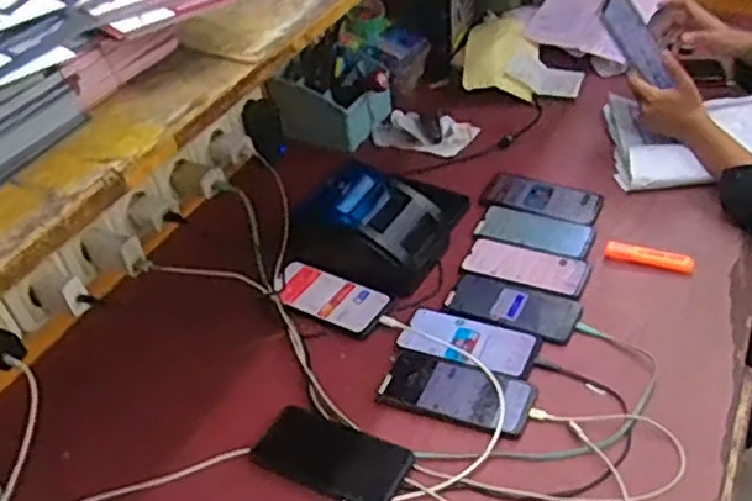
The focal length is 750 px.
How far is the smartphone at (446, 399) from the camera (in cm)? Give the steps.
Edge pixels: (387, 375), (530, 413)
Real span across the line of sight ≈ 16.6 cm
Apparent span = √((530 − 387)² + (413 − 375)²) = 148 px
Depth = focal length × real span / apparent span = 750 × 16.6 / 148 = 84.1 cm
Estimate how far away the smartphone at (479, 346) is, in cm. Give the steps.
Edge pixels: (401, 331), (533, 364)
Real span across the line of sight ≈ 16.3 cm
Apparent span = √((533 − 401)² + (364 − 331)²) = 136 px
Depth = focal length × real span / apparent span = 750 × 16.3 / 136 = 89.9 cm
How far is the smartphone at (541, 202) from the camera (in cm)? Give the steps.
Edge pixels: (485, 187), (600, 210)
Real span across the line of sight ≈ 17.2 cm
Apparent span = √((600 − 485)² + (210 − 187)²) = 117 px
Depth = focal length × real span / apparent span = 750 × 17.2 / 117 = 110.3 cm
